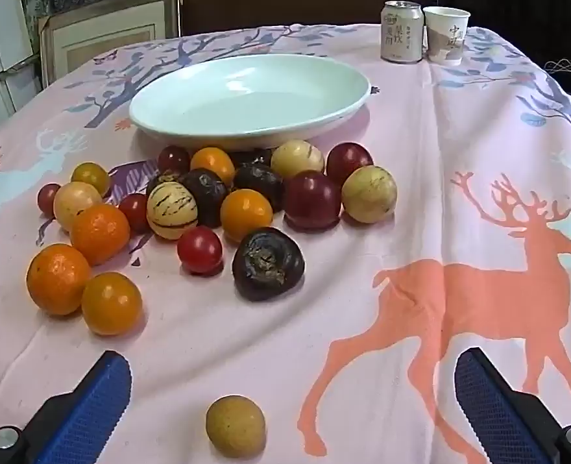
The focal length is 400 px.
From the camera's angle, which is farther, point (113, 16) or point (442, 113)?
point (113, 16)

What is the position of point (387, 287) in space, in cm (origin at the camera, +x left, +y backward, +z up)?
(-6.1, -23.2, -3.3)

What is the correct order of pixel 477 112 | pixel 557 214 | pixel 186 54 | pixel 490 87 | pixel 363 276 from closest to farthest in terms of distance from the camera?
pixel 363 276, pixel 557 214, pixel 477 112, pixel 490 87, pixel 186 54

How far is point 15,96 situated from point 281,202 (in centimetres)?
158.9

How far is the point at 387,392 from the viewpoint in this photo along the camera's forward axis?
0.184 meters

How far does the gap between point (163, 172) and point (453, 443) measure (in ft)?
1.002

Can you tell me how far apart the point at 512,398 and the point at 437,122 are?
36.5 centimetres

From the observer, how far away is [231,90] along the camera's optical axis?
47.9 centimetres

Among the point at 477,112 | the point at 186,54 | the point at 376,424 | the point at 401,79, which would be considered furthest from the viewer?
the point at 186,54

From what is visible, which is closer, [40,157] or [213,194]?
[213,194]

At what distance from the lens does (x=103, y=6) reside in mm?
1234

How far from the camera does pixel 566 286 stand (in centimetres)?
21.6

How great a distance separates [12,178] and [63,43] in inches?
49.86

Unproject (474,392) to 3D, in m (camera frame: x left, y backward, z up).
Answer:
(-0.051, -0.094, -0.044)

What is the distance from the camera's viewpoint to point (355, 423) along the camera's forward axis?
174 millimetres

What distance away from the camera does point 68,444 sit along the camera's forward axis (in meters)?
0.068

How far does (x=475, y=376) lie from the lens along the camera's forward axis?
93 mm

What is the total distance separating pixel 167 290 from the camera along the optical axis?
25.2 cm

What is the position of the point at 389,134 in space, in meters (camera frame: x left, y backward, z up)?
(-0.103, -0.379, 0.097)

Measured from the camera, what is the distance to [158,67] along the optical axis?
603 mm

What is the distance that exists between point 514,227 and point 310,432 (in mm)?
209

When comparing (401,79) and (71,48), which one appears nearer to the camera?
(401,79)
